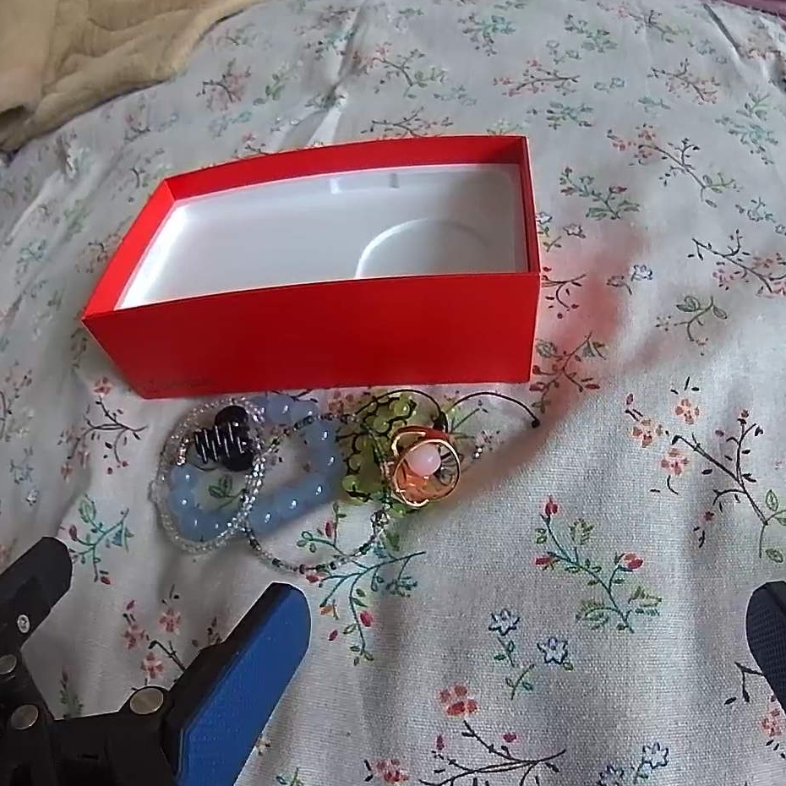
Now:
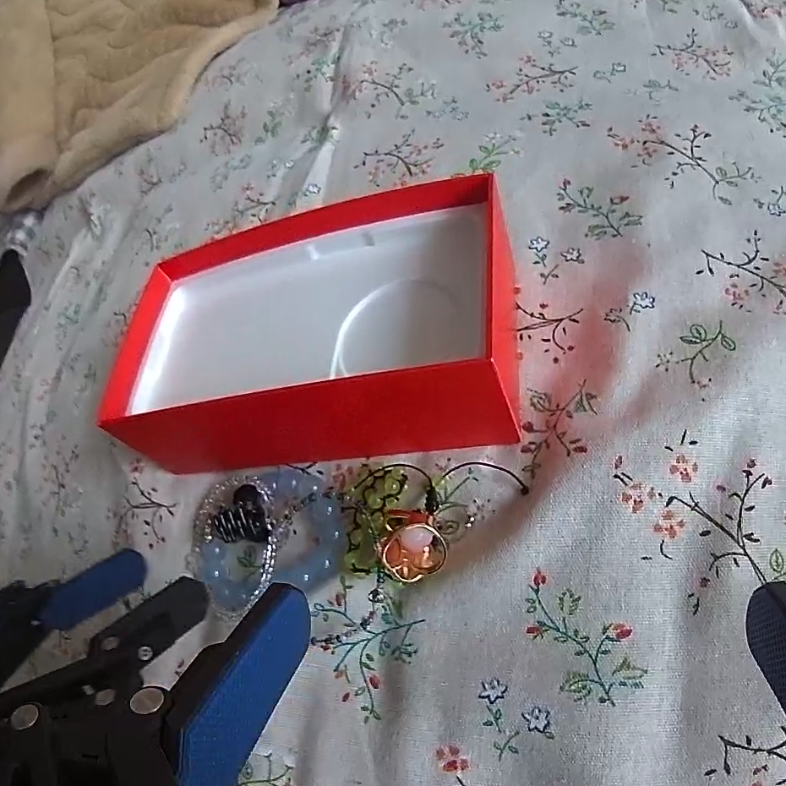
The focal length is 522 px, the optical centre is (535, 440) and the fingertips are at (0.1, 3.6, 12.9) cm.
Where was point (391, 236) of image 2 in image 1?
[416, 180]
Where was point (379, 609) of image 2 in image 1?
[377, 537]
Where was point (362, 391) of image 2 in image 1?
[391, 296]
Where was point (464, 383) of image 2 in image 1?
[502, 300]
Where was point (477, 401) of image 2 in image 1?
[506, 321]
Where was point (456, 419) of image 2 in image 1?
[474, 346]
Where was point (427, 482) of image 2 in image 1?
[435, 410]
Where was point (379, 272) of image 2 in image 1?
[402, 210]
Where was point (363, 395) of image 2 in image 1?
[392, 301]
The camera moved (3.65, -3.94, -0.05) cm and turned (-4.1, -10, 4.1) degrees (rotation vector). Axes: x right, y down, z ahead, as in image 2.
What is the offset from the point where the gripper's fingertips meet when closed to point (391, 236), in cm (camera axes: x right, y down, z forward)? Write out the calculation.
In image 1: (416, 180)
Lens distortion: large, but it has little effect on this depth
Corrected for the turn = (416, 180) rotated by (4.1, 10, -4.1) degrees = (487, 146)
Disparity in x = 487 − 391 = 96 px
Pixels from centre = 487 − 535 = -48 px
Depth = (focal length × move right − pixels from centre × move ahead) / disparity = (522 × 3.65 − (-48) × (-0.05)) / 96 = (1905.3 − 2.4) / 96 = 1902.9 / 96 = 19.8 cm
Right of the camera ≈ -6.0 cm
Down from the camera ≈ -8.5 cm
From the fingertips = (right, down, depth) − fingertips = (-6.0, -8.5, 19.8) − (0.1, 3.6, 12.9) = (-6.1, -12.1, 6.9) cm
Between the fingers? no
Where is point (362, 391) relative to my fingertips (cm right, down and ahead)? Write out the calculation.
In image 1: (391, 296)
Lens distortion: small
Corrected for the turn = (391, 296) rotated by (4.1, 10, -4.1) degrees = (472, 268)
Disparity in y = 268 − 391 = -123 px
Pixels from centre = 268 − 440 = -172 px
Depth = (focal length × move down − pixels from centre × move ahead) / disparity = (522 × (-3.94) − (-172) × (-0.05)) / (-123) = (-2056.68 − 8.6) / (-123) = -2065.28 / (-123) = 16.8 cm
Right of the camera ≈ -5.8 cm
Down from the camera ≈ -1.6 cm
From the fingertips = (right, down, depth) − fingertips = (-5.8, -1.6, 16.8) − (0.1, 3.6, 12.9) = (-5.9, -5.2, 3.9) cm
Between the fingers? no
